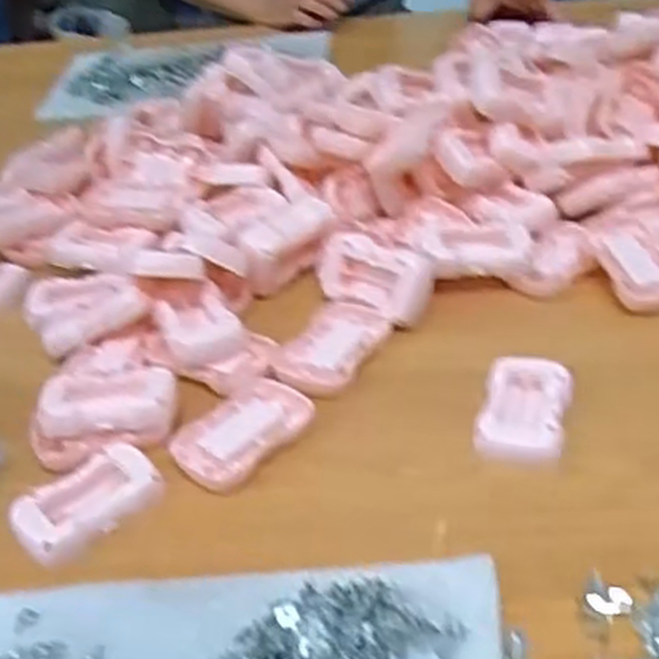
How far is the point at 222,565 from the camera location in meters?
0.501

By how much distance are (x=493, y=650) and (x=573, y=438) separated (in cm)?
16.5

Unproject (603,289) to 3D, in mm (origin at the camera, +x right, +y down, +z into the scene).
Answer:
(207, -30, 677)

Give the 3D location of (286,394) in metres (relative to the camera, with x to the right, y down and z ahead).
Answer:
(-0.028, 0.043, 0.592)

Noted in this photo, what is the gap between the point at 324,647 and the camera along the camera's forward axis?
0.416 m

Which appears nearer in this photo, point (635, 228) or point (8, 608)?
point (8, 608)

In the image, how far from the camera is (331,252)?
69.2 cm

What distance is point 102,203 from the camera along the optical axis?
781mm

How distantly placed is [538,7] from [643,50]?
0.374m

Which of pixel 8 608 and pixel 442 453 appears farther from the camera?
pixel 442 453

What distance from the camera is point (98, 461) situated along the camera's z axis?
1.814 ft

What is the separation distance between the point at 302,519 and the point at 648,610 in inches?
7.59

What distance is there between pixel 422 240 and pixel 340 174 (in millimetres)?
110

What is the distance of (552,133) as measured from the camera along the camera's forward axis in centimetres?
77.9

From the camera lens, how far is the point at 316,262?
0.720m

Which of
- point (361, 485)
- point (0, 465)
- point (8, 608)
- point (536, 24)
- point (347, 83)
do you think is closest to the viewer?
point (8, 608)

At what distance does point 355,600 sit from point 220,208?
1.307ft

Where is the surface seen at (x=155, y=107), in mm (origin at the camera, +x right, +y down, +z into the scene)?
(-181, -230, 938)

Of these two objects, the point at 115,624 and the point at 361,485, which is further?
the point at 361,485

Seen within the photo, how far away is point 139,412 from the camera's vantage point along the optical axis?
56.6 cm

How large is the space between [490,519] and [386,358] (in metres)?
0.157

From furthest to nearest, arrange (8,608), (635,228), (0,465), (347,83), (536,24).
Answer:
(536,24) > (347,83) > (635,228) > (0,465) > (8,608)

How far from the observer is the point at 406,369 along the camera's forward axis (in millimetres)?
619
